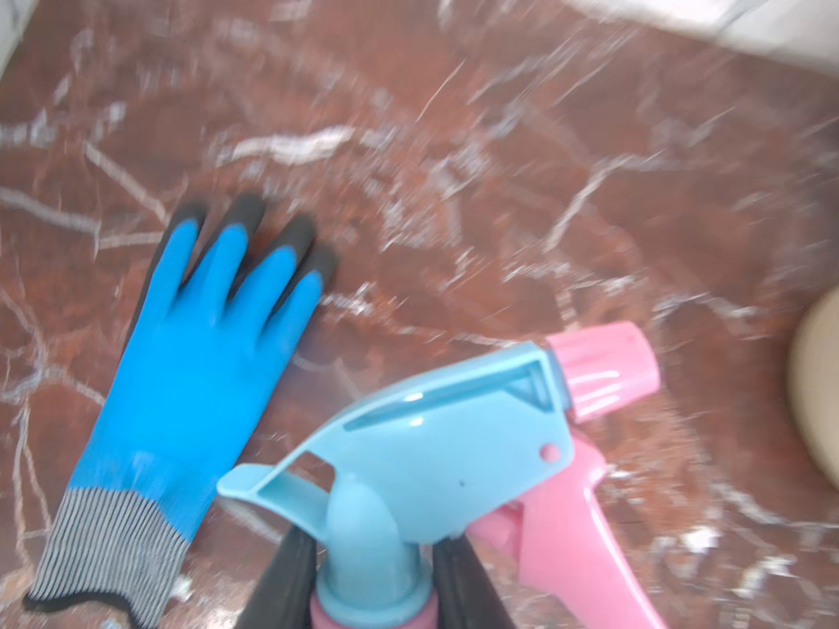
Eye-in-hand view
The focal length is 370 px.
- If this photo were flipped top-to-bottom, which side of the blue glove would the pink nozzle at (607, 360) be on: right or left?
- right
- If this photo were mirrored left-to-right, would the pink nozzle then appear to the left of the blue glove?
- yes
- Moving the pink nozzle and the blue glove only sideways so that one eclipses the other as seen from the camera, which gets eclipsed, the pink nozzle or the blue glove?
- the blue glove
